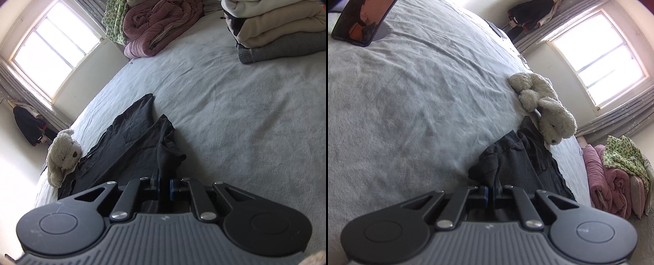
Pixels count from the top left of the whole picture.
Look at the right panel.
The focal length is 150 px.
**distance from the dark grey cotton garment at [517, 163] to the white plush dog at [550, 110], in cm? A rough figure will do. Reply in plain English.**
Estimated: 26 cm.

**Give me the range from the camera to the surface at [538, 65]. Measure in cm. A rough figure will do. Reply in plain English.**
That's 207 cm.

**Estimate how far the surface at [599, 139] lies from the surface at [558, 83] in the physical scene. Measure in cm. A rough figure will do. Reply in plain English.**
Just about 109 cm.

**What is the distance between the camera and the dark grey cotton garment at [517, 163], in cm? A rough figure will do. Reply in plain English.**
The dark grey cotton garment at [517, 163] sits about 21 cm away.

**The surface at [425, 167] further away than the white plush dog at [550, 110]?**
No.

